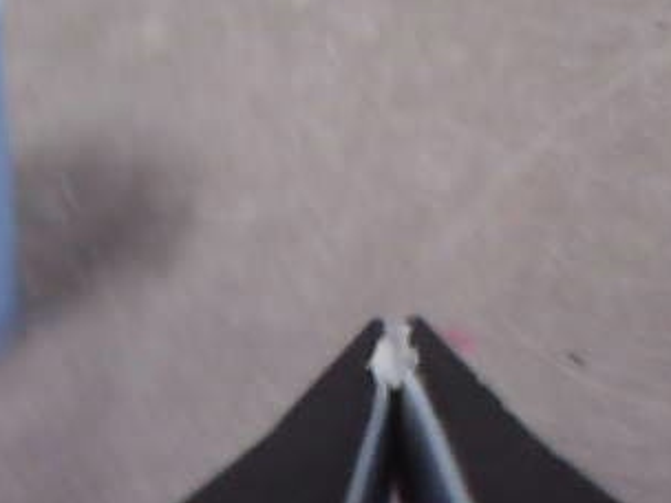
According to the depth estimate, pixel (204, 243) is 13.7 inches from the camera.
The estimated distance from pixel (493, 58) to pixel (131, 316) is 8.6 inches.
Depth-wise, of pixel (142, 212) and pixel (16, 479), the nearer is pixel (16, 479).
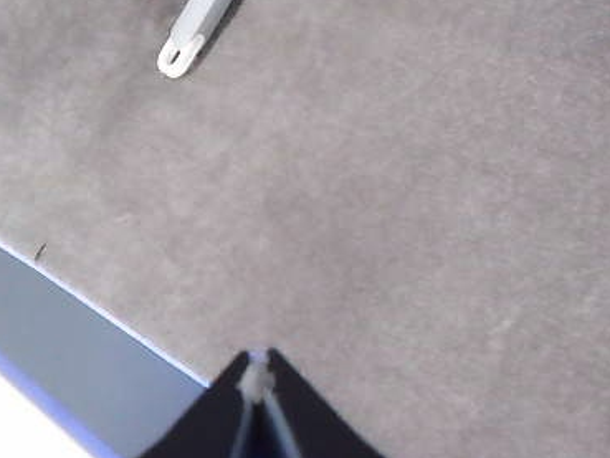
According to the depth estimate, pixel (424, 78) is 12.2 inches from the camera.
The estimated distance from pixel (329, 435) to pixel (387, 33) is 9.9 inches.
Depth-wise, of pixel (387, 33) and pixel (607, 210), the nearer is pixel (607, 210).
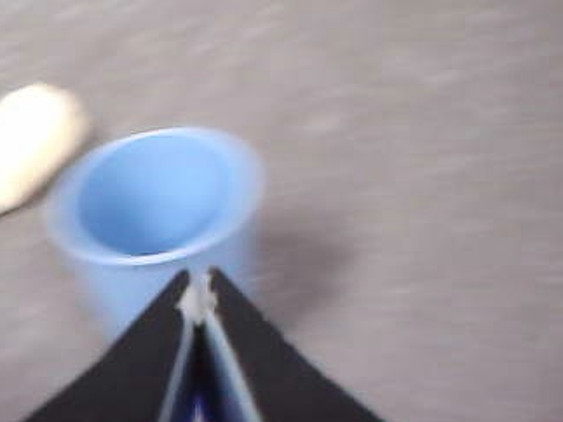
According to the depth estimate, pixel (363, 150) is 19.3 inches from the camera.
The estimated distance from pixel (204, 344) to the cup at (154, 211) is 9.9 inches.
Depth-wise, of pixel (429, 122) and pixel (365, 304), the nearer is pixel (365, 304).
